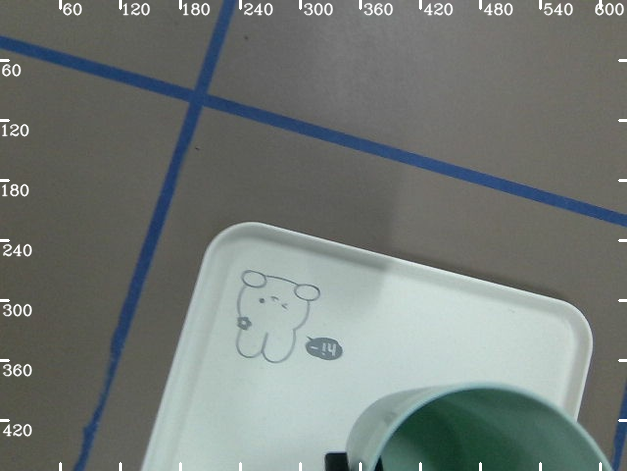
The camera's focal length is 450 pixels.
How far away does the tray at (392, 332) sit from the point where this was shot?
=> 0.350 metres
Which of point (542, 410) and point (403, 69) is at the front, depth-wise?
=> point (542, 410)
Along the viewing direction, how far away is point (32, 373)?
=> 0.322 metres
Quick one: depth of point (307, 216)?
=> 0.349 metres
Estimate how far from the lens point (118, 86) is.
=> 0.339 metres
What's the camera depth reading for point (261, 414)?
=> 0.335 metres
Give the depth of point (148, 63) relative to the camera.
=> 0.342 metres
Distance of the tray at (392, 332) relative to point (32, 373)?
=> 0.265 metres
